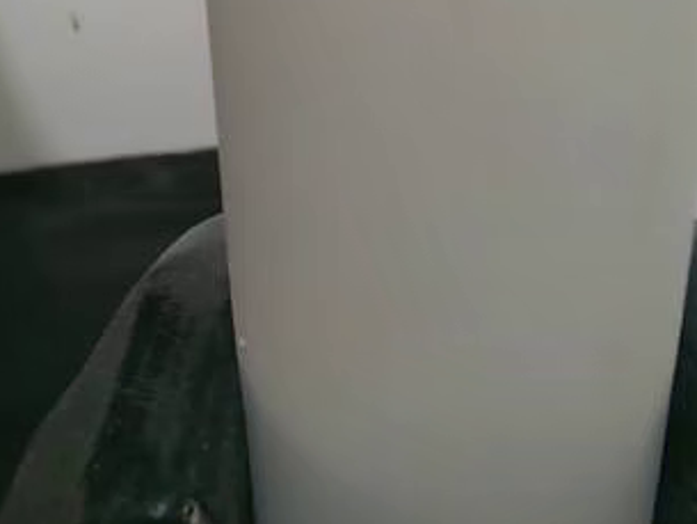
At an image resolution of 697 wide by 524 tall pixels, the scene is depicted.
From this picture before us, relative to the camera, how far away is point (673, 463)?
0.227 feet

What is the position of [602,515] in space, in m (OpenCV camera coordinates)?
(0.018, 0.018, 0.068)

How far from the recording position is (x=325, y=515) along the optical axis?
0.068 meters

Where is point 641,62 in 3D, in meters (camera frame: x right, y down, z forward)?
(0.018, -0.012, 0.056)

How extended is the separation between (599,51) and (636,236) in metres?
0.012

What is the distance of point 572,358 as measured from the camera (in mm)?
62

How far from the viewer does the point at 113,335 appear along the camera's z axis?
6.8 centimetres

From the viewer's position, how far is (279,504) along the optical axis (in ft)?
0.231

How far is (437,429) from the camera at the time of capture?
2.46 inches

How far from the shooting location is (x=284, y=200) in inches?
2.39

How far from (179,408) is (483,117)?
0.089 feet

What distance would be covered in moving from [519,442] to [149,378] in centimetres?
2.5

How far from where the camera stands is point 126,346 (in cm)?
6.6

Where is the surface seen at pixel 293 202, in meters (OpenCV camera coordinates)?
(-0.004, -0.004, 0.060)

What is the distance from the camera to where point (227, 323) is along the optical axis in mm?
69

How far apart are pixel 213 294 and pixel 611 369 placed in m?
0.029
